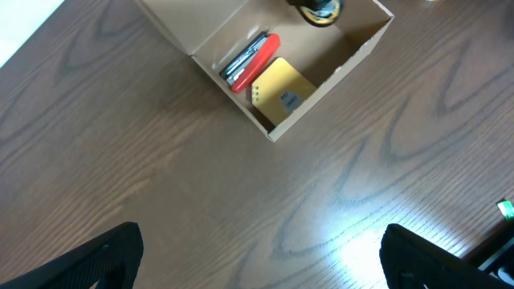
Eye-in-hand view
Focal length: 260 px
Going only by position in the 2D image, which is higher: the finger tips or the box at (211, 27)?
In the 2D image, the box at (211, 27) appears higher than the finger tips.
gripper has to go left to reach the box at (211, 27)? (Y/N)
Y.
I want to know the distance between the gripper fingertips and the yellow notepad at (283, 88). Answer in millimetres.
About 308 mm straight-line.
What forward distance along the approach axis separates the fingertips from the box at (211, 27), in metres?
About 0.265 m along the axis.
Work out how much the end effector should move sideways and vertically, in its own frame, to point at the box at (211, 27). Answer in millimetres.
You'd move 55 mm to the left and 61 mm up.
